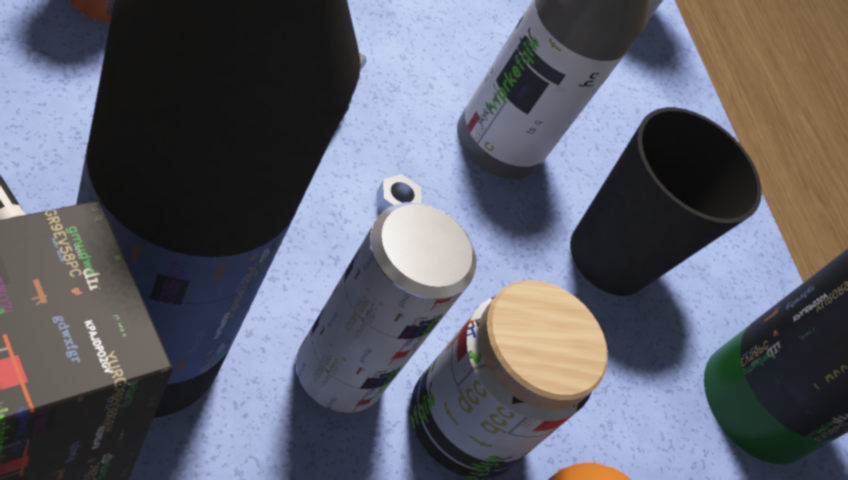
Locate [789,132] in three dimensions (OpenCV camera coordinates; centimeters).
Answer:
(86.6, -25.5, 236.3)

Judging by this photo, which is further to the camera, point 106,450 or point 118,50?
point 106,450

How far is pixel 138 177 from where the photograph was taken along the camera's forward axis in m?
0.357

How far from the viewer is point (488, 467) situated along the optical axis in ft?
1.765

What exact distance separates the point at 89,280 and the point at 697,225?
0.381m

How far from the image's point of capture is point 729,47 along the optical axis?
2468mm

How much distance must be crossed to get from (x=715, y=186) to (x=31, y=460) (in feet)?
1.535

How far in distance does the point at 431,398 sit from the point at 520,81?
219 millimetres

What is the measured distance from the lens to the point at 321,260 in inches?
23.61

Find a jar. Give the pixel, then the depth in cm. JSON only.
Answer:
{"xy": [508, 379], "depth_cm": 47.9}

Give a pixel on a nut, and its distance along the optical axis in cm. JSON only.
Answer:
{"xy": [399, 189], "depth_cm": 64.6}

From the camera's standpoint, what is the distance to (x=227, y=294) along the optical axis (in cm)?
42.1

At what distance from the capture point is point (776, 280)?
2.447 feet

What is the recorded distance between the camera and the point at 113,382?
30.7cm

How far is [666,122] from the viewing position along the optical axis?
2.088 ft

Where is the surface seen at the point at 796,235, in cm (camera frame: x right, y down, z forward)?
(80.6, -1.0, 215.8)

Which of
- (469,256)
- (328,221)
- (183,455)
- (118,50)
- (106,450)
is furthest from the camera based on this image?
(328,221)

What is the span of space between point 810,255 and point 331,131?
197.7cm

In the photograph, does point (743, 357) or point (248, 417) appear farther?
point (743, 357)
